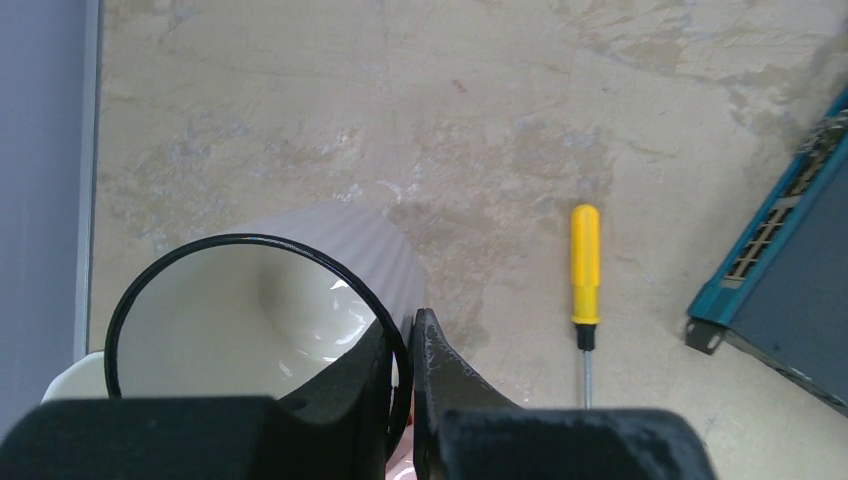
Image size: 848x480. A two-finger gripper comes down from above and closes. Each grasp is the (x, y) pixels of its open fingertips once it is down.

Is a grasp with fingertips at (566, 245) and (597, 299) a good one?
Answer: No

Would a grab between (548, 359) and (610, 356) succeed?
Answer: No

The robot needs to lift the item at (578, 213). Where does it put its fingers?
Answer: [[556, 277], [608, 278]]

